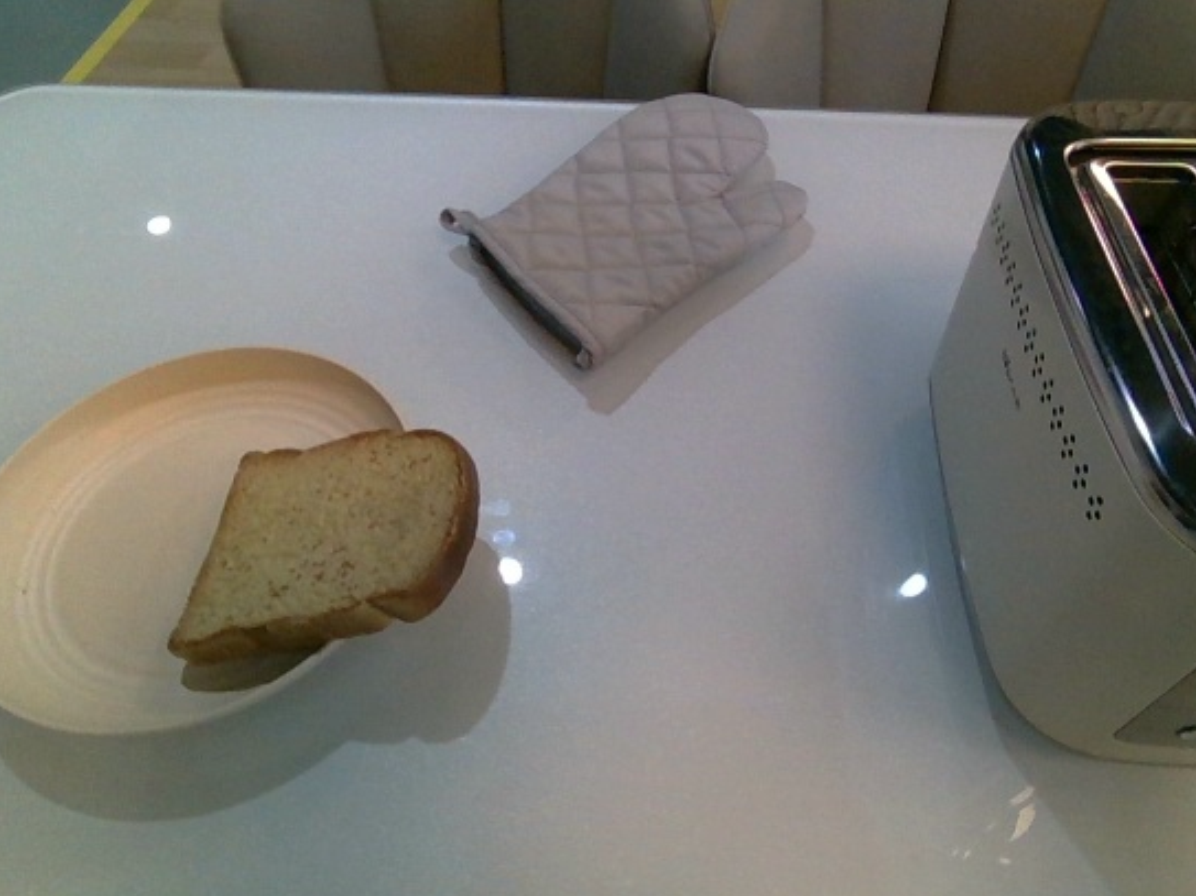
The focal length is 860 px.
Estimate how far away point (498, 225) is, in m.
0.573
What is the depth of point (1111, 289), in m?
0.318
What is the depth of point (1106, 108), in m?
0.405
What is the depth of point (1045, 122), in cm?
37.8
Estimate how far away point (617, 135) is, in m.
0.647
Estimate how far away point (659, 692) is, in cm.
41.7
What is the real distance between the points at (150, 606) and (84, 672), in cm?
4.0
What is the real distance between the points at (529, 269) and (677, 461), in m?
0.158
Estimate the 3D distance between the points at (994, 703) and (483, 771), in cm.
24.1
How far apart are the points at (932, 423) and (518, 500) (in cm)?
23.9
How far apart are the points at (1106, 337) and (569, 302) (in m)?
0.311
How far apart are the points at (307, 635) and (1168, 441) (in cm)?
35.3
